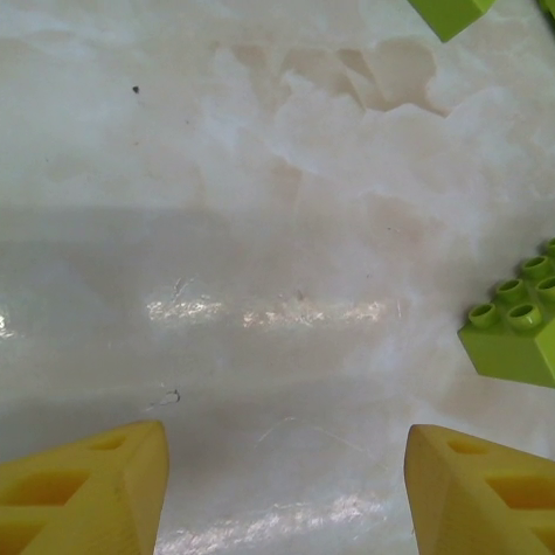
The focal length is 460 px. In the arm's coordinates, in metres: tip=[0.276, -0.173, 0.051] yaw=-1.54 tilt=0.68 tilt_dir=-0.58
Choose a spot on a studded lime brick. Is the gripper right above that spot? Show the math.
Studded lime brick: at (448, 14)
Going straight down, the gripper lands at: (228, 411)
Offset right in the image: about 0.072 m
Offset up in the image: about 0.132 m
Image right, in the arm's axes = (cos(yaw), sin(yaw)) = (cos(-1.54), sin(-1.54)) = (0.031, -1.000)
Image up, in the arm's axes = (-sin(yaw), cos(yaw)) = (1.000, 0.031)
Move = offset right * image right + offset up * image up = 0.072 * (0.031, -1.000) + 0.132 * (1.000, 0.031) = (0.134, -0.068) m
Target = tip + move = (0.276, -0.173) + (0.134, -0.068) = (0.410, -0.241) m
Distance to move = sqrt(0.134^2 + (-0.068)^2) = 0.150 m
Lined up (within 0.02 m)? 0.150 >= 0.02, so no
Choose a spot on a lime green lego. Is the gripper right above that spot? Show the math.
Lime green lego: at (549, 316)
Going straight down, the gripper lands at: (228, 411)
Offset right in the image: about 0.091 m
Offset up in the image: about 0.028 m
Image right, in the arm's axes = (cos(yaw), sin(yaw)) = (cos(-1.54), sin(-1.54)) = (0.031, -1.000)
Image up, in the arm's axes = (-sin(yaw), cos(yaw)) = (1.000, 0.031)
Move = offset right * image right + offset up * image up = 0.091 * (0.031, -1.000) + 0.028 * (1.000, 0.031) = (0.031, -0.090) m
Target = tip + move = (0.276, -0.173) + (0.031, -0.090) = (0.307, -0.263) m
Distance to move = sqrt(0.031^2 + (-0.090)^2) = 0.095 m
Lined up (within 0.02 m)? 0.095 >= 0.02, so no
